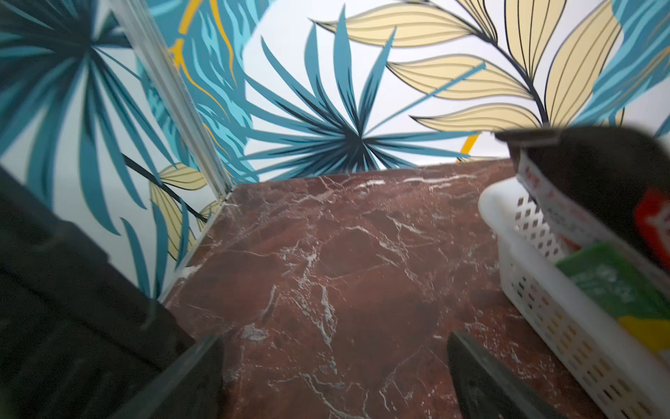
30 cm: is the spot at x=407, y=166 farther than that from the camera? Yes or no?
yes
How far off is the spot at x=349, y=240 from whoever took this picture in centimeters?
34 cm
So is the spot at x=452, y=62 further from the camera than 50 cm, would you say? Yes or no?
no
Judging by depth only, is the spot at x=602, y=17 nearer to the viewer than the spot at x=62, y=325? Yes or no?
no
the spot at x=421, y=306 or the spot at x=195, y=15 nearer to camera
the spot at x=421, y=306
